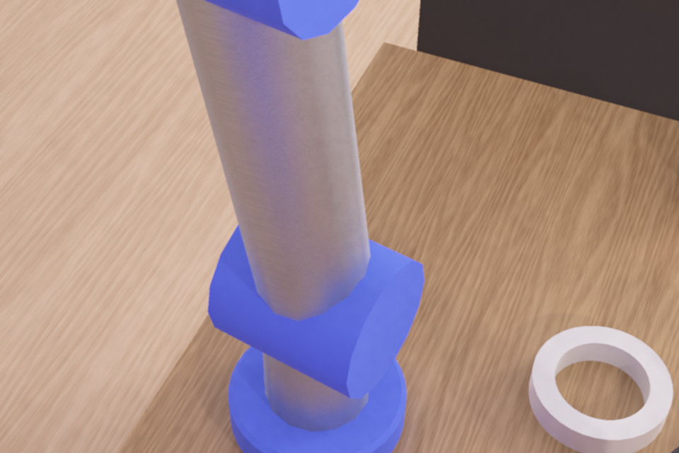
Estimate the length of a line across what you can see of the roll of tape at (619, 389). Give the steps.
True size ~ 11.3 cm
Opposite edges: (529, 389), (672, 389)
Size in the image = 672 - 529 = 143 px
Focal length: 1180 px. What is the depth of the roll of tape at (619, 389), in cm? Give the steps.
Distance from the camera = focal length * true size / size in the image = 1180 * 11.3 / 143 = 93.2 cm
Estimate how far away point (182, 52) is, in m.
2.525
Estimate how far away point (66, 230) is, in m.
2.163
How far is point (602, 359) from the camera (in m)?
0.982
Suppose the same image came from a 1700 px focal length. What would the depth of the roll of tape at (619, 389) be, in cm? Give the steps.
Distance from the camera = focal length * true size / size in the image = 1700 * 11.3 / 143 = 134.3 cm
